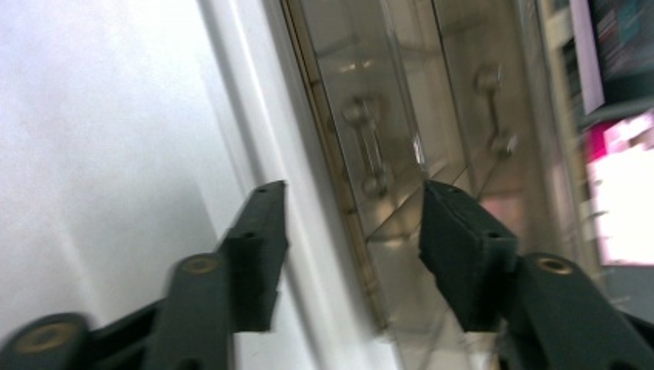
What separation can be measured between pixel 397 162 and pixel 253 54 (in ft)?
0.273

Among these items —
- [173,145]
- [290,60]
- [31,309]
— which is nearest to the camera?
[31,309]

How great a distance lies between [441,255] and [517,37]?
0.290ft

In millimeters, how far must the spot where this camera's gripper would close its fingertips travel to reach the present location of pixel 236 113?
64

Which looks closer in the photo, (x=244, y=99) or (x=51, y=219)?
(x=51, y=219)

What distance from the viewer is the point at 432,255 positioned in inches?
3.66

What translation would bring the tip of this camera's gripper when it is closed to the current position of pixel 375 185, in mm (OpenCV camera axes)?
(16, -6, 60)

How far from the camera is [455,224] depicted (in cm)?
8.1

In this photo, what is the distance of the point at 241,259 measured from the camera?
0.070m

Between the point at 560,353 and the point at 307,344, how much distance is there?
12.0 centimetres

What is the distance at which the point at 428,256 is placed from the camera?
96 millimetres

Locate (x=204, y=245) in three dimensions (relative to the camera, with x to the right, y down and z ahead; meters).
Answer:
(-0.043, 0.022, 0.118)

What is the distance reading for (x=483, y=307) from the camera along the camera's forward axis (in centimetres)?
7.4

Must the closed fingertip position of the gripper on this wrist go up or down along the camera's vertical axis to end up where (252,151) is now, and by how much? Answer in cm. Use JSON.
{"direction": "up", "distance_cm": 2.0}

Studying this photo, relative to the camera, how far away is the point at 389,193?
17.0cm

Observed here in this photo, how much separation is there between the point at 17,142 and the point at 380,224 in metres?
0.145

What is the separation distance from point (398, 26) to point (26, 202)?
14.1 centimetres

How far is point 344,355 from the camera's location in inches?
6.78

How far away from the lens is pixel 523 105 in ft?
0.415

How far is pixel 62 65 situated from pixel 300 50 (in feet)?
0.345

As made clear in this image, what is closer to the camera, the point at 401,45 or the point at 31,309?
the point at 31,309

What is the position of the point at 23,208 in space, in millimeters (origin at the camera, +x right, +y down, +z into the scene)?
(-74, 6, 81)

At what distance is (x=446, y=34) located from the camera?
5.28 inches

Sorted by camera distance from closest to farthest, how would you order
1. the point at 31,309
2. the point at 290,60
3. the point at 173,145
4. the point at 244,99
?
the point at 31,309 < the point at 173,145 < the point at 244,99 < the point at 290,60

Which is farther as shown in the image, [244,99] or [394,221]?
[394,221]

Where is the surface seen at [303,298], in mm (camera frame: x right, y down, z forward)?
(-11, 52, 154)

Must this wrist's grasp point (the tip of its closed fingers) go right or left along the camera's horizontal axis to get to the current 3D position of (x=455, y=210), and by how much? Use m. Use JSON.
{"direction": "right", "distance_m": 0.023}
